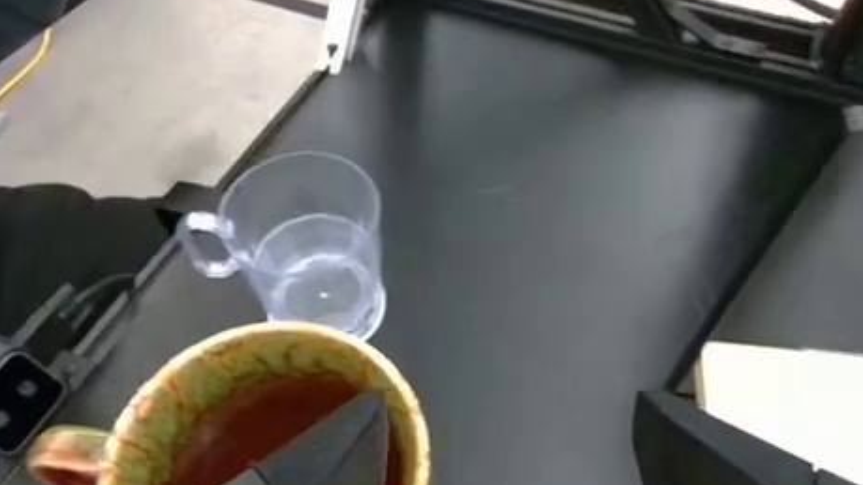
- If the camera image were flipped horizontally, on which side of the brown mug would the handle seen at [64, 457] appear, right or left? Format: JSON
- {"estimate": "right"}
- If the gripper slid straight sideways into the handle, which side of the handle, as the camera sees it, would take the hit, right or left? Format: JSON
- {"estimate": "right"}
- Is the brown mug inside a full-height crop that spans from the image's left edge to the gripper? Format: JSON
- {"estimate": "yes"}
